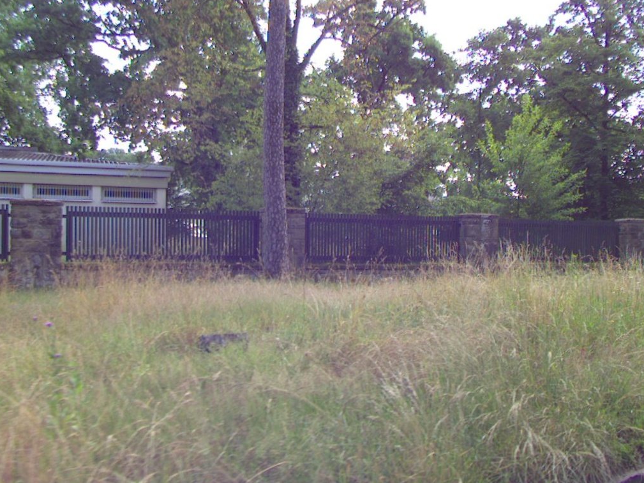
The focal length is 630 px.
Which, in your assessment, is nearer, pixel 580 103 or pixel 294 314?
pixel 294 314

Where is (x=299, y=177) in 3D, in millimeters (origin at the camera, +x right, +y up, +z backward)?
(-750, 2045, -20853)

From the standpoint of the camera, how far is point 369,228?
19.8 m

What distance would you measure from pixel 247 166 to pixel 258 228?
11.1ft

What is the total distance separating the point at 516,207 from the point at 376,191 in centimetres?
817

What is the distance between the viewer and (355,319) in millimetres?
6635

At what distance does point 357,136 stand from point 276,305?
13.3 m

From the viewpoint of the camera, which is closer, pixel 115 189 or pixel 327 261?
pixel 327 261

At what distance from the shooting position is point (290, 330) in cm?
662

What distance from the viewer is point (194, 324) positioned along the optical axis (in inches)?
247

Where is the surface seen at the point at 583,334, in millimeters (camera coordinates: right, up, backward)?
(2667, -911, -6650)

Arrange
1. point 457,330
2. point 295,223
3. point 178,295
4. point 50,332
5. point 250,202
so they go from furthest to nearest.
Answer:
point 250,202
point 295,223
point 178,295
point 50,332
point 457,330

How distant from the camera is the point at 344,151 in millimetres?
19468

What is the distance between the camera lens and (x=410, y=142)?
71.6 feet

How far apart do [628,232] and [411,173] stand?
7.16m

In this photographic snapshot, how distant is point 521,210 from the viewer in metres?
23.9

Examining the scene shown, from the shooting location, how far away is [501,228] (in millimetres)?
19071

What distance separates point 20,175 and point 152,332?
18875 millimetres

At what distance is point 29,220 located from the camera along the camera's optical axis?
1423cm

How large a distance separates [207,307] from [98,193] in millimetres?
17192

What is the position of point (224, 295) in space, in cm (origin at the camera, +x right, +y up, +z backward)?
(-128, -67, -820)

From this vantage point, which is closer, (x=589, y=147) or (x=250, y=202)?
(x=250, y=202)

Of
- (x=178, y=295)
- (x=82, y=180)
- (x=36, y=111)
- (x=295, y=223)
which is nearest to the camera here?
(x=178, y=295)
